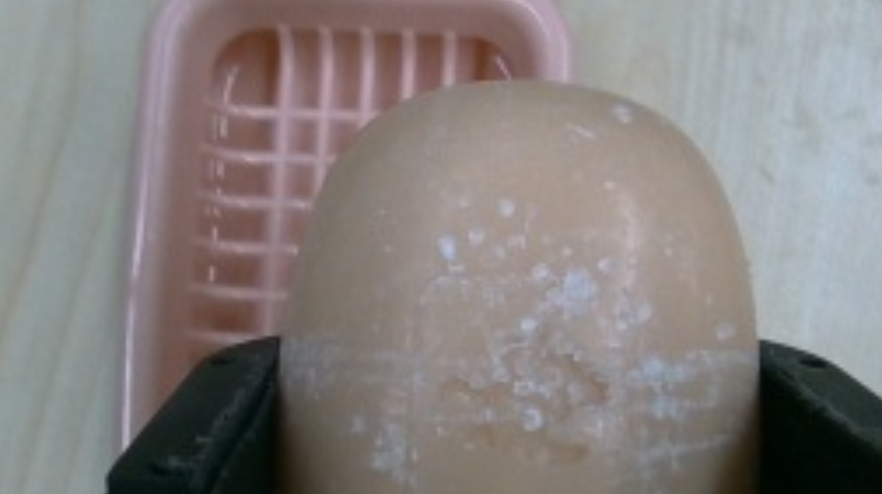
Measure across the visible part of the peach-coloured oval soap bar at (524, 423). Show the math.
Physical size: about 5.1 cm
Endpoints: (281, 423), (754, 423)
Size in pixels = 754 - 281 = 473 px
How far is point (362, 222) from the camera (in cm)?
8.0
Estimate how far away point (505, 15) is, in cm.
14.8
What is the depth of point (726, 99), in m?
0.18
